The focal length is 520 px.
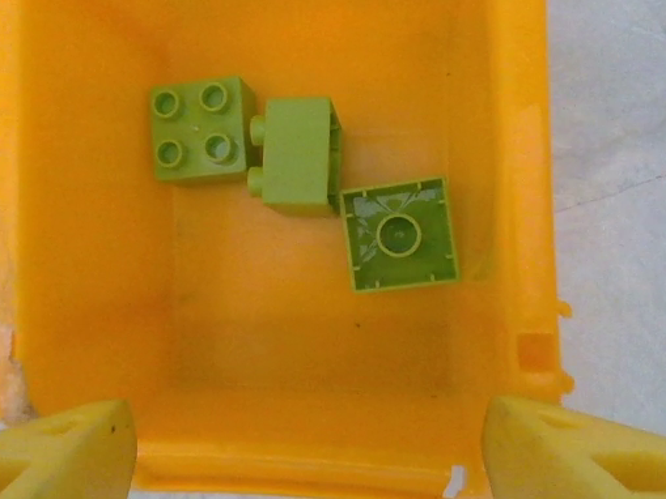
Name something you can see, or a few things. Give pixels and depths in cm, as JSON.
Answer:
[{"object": "green trio", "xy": [297, 152], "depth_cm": 14.8}]

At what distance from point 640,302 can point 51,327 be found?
6.82 inches

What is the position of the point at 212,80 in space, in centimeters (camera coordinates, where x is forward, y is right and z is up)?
(16.3, -3.9, 5.5)

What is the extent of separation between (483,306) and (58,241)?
0.337 feet

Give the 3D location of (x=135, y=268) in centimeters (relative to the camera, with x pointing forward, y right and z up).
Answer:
(15.9, -6.3, -0.6)

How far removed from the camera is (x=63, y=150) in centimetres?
12.3

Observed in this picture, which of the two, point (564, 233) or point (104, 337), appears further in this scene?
point (564, 233)

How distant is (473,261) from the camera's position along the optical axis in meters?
0.131

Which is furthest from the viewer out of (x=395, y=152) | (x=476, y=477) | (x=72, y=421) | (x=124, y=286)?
(x=395, y=152)

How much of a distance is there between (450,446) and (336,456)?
0.100 ft

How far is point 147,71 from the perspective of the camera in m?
0.165

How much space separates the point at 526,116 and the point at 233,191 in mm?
111

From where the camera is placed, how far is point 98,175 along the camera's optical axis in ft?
0.453

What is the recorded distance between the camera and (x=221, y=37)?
0.180 m

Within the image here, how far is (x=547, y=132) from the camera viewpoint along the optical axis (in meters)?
0.098

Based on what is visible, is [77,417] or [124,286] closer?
[77,417]

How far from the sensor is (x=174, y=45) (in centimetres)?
18.0

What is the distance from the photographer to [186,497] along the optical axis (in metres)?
0.192
